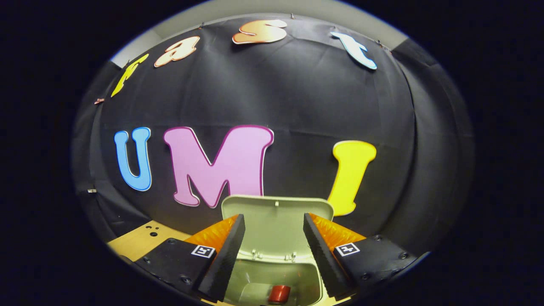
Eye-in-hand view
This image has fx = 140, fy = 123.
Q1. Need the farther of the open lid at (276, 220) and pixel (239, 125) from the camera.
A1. pixel (239, 125)

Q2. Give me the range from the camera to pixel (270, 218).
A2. approximately 0.191 m

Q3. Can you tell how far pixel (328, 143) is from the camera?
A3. approximately 0.344 m

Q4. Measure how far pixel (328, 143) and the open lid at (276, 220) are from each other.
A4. approximately 0.260 m

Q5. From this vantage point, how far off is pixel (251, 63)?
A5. approximately 0.303 m

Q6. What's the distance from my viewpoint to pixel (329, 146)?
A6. approximately 0.345 m

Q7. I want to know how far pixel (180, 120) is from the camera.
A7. approximately 0.324 m

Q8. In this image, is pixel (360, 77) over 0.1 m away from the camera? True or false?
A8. true

